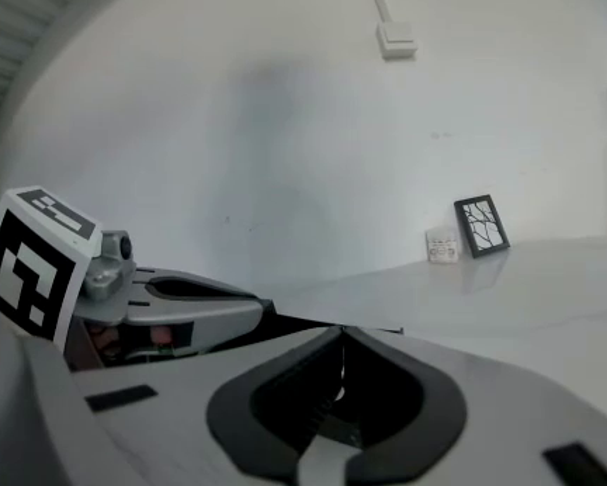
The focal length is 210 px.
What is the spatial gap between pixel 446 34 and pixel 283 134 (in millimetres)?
549

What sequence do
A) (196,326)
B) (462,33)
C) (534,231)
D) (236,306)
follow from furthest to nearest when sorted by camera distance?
1. (534,231)
2. (462,33)
3. (236,306)
4. (196,326)

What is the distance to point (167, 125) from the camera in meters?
0.514

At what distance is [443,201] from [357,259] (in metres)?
0.267

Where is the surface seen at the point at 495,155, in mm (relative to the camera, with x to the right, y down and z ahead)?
(512, -229, 399)

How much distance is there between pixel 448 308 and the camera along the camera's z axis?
29.8 cm

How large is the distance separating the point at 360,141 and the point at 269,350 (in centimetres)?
48.5

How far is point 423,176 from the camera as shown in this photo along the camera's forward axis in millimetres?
448

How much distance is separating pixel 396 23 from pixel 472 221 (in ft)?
1.785

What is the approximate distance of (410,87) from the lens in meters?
0.397

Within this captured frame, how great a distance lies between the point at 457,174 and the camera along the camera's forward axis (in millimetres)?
432

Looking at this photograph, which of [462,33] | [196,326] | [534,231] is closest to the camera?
[196,326]

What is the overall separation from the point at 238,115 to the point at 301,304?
477mm

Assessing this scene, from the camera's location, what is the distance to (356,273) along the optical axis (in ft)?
1.740

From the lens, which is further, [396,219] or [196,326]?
[396,219]

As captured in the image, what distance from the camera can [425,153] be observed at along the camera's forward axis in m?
0.433

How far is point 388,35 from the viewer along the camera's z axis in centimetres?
33.5

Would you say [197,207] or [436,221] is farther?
[197,207]

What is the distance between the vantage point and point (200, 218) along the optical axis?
55.9 centimetres

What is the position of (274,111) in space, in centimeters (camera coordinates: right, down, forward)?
(-8.0, -31.7, 46.4)

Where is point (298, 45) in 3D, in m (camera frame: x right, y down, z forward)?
(-0.033, -0.498, 0.411)

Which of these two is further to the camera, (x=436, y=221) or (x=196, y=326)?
(x=436, y=221)

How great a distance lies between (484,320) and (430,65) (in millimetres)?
600
